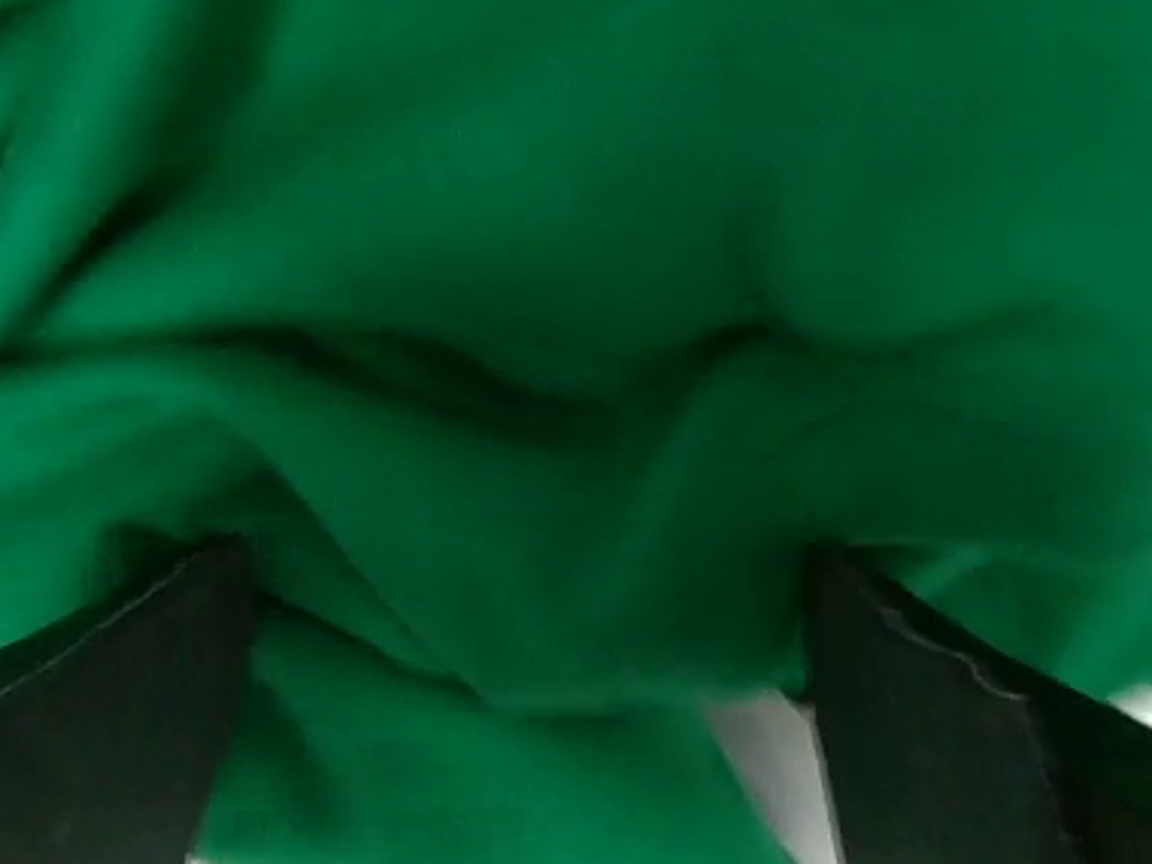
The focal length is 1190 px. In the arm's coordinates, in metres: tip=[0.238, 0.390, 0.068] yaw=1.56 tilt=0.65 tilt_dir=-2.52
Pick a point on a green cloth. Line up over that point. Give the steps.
Green cloth: pixel (635, 150)
Where the gripper would land: (523, 571)
Offset right in the picture: about 0.013 m
Offset up in the picture: about 0.053 m
Picture right, in the arm's axes = (cos(yaw), sin(yaw)) = (cos(1.56), sin(1.56)) = (0.011, 1.000)
Picture up, in the arm's axes = (-sin(yaw), cos(yaw)) = (-1.000, 0.011)
Move = offset right * picture right + offset up * picture up = 0.013 * (0.011, 1.000) + 0.053 * (-1.000, 0.011) = (-0.053, 0.014) m
New position = tip + move = (0.238, 0.390) + (-0.053, 0.014) = (0.185, 0.404) m
Distance to move = sqrt((-0.053)^2 + 0.014^2) = 0.055 m
Lined up before moving (within 0.02 m)? 0.055 >= 0.02, so no
